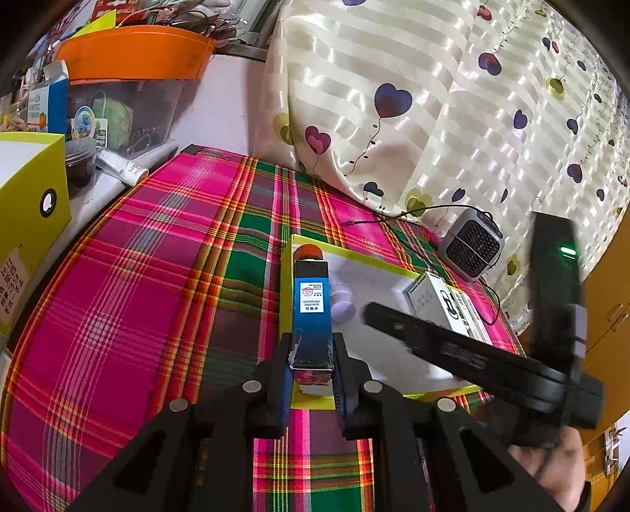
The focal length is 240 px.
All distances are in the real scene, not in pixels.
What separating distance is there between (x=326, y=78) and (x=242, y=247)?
31.2 centimetres

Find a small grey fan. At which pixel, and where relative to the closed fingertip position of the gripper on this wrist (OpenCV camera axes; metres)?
(471, 244), offset (0.317, -0.099, 0.274)

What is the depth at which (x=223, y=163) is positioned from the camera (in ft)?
1.194

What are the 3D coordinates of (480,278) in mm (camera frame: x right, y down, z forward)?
(440, 5, 521)

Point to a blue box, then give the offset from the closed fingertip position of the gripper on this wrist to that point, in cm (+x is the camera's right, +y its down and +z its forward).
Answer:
(311, 311), offset (0.0, -2.0, -2.9)

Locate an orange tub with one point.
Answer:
[134,51]

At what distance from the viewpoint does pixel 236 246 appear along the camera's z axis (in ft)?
0.761

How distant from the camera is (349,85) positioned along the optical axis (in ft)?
0.974

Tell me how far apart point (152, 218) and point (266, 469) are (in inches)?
9.68

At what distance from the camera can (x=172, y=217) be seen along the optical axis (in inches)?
8.69

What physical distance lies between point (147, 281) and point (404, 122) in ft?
1.338

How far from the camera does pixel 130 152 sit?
0.844 feet

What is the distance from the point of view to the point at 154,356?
0.128 meters

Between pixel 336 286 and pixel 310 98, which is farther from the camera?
pixel 310 98

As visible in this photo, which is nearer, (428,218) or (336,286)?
(336,286)

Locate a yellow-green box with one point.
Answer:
[28,205]

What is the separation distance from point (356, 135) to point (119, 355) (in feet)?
1.337

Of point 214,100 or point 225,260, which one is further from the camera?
point 214,100

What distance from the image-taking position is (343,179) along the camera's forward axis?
38.2 centimetres

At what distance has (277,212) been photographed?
314 millimetres

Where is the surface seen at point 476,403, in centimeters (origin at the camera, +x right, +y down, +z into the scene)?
(19.7, 15.2, 21.0)
